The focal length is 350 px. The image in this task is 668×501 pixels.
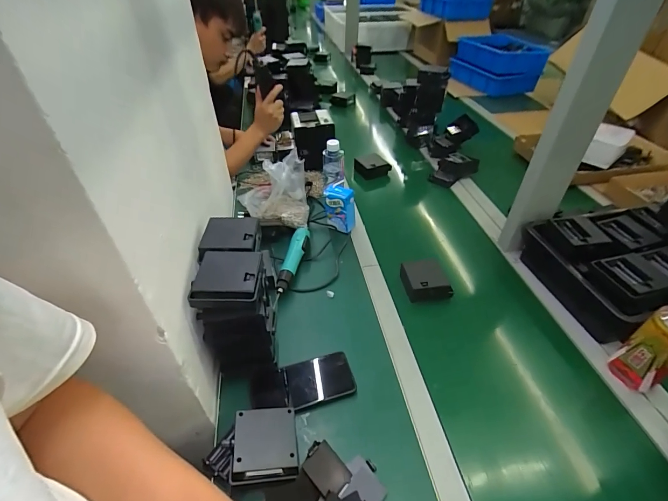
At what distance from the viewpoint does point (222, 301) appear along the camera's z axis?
1.558 ft

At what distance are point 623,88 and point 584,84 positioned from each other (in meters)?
0.893

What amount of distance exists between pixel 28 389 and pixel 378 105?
182.3cm

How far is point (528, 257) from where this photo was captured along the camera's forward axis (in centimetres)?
81.0

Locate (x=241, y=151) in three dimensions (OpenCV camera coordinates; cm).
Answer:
(-32.2, -34.4, 122.0)

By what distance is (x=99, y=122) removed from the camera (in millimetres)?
544

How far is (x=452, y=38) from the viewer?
2414mm

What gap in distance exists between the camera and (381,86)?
5.792ft

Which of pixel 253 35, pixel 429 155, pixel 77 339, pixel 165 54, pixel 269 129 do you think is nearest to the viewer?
pixel 77 339

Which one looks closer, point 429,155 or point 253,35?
point 429,155

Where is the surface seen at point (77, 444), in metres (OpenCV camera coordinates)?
(-0.213, 0.161, 0.292)

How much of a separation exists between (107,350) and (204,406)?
0.174 metres

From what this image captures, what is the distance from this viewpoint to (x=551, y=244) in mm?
721

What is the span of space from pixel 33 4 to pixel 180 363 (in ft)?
1.652

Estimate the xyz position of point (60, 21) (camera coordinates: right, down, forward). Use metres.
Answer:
(-0.360, -0.301, 0.462)

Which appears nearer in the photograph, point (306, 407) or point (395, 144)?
point (306, 407)

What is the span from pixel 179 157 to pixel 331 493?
57.7 cm

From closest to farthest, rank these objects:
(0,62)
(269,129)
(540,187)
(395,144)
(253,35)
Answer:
(0,62) < (540,187) < (269,129) < (395,144) < (253,35)

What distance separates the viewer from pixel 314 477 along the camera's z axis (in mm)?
468

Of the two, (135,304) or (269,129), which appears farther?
(269,129)

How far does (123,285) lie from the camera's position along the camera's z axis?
33.4 centimetres

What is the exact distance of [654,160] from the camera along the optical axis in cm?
122.1

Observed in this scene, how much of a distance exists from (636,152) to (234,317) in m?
1.461
